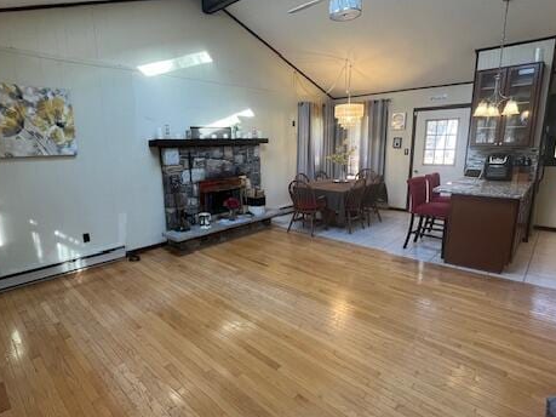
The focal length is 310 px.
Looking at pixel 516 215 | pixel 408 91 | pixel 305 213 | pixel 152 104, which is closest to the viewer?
pixel 516 215

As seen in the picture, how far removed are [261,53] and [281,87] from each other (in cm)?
77

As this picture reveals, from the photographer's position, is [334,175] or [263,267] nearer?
[263,267]

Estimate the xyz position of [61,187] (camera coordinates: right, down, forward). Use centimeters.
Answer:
(-248, -24, 338)

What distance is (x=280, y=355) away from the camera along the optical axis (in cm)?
222

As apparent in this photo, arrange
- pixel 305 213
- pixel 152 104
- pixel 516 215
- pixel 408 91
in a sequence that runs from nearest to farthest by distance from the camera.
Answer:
pixel 516 215 → pixel 152 104 → pixel 305 213 → pixel 408 91

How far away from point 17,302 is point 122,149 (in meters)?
2.01

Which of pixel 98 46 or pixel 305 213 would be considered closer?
pixel 98 46

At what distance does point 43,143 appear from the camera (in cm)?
316

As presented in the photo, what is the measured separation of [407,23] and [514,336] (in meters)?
4.03

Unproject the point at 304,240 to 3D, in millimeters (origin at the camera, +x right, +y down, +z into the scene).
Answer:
(380, 482, 4757)

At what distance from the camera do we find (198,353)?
2232 millimetres

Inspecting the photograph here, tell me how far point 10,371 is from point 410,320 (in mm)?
2978

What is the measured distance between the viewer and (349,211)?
5142 mm

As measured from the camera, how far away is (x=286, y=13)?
4.66 meters

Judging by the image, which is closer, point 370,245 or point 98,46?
point 98,46

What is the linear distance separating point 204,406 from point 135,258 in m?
2.68

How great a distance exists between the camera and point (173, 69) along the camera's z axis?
429cm

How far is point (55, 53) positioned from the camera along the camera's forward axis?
318cm

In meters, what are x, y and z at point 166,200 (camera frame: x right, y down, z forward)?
(-1.63, -0.12, 4.40)

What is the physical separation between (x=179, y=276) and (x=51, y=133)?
2.09 metres

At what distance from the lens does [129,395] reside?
6.03 feet

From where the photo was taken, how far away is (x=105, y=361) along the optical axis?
2112mm
